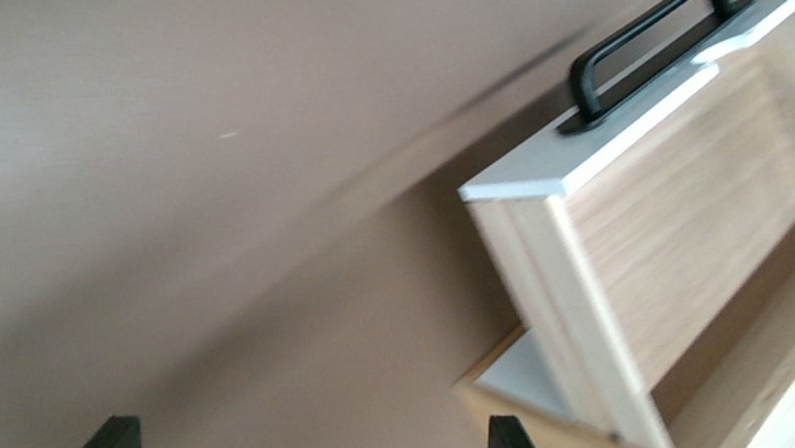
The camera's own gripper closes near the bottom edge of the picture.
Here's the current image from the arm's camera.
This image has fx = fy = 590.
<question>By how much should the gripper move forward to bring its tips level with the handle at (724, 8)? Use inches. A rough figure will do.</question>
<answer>10 inches</answer>
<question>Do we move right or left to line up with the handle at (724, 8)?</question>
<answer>right</answer>
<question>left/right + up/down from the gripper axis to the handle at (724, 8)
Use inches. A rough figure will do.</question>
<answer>10 inches to the right, 7 inches up</answer>
